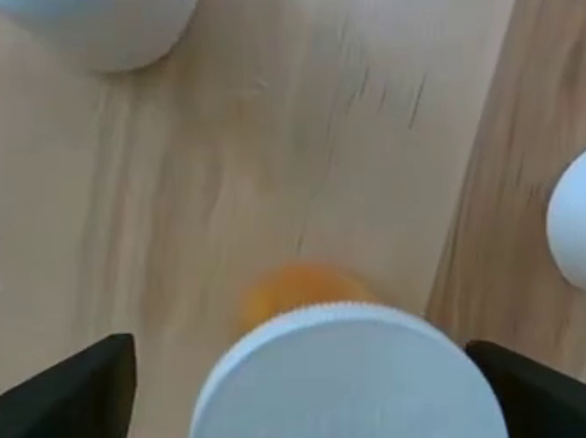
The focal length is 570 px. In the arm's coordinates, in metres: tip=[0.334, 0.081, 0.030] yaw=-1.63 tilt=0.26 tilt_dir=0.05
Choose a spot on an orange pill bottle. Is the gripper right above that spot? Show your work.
Orange pill bottle: at (345, 431)
Where the gripper would land: (310, 368)
Gap right in the image ≈ 0.003 m
Gap up in the image ≈ 0.000 m
Image right, in the arm's axes = (cos(yaw), sin(yaw)) = (cos(-1.63), sin(-1.63)) = (-0.059, -0.998)
Image up, in the arm's axes = (-sin(yaw), cos(yaw)) = (0.998, -0.059)
Move = gap right · image right + gap up · image up = 0.003 · (-0.059, -0.998) + 0.000 · (0.998, -0.059) = (0.000, -0.003) m
Target = tip + move = (0.334, 0.081) + (0.000, -0.003) = (0.334, 0.078) m
Length of the move = √(0.000² + (-0.003)²) = 0.003 m
Lined up (within 0.02 m)? 0.003 < 0.02, so yes
